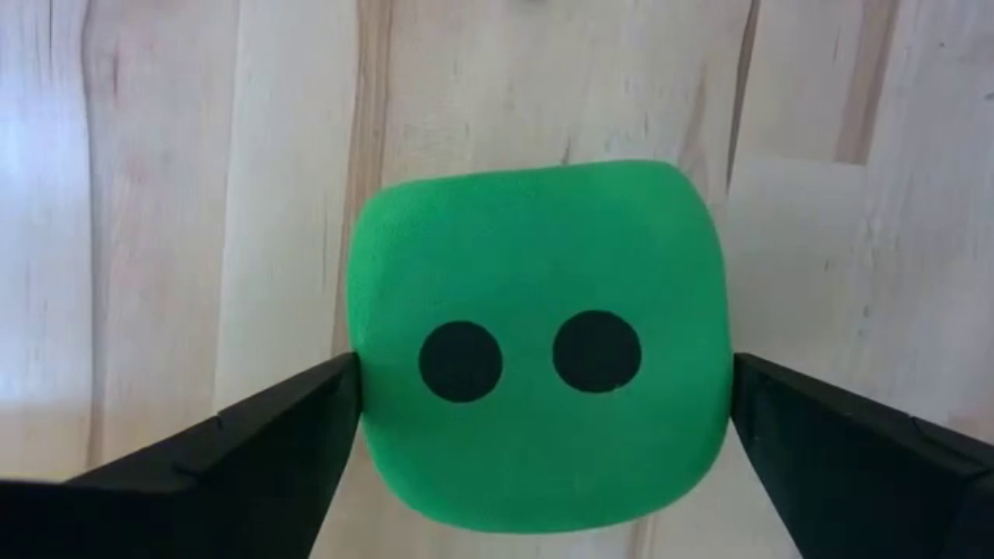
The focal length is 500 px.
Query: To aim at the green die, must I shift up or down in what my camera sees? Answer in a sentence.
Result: It's up.
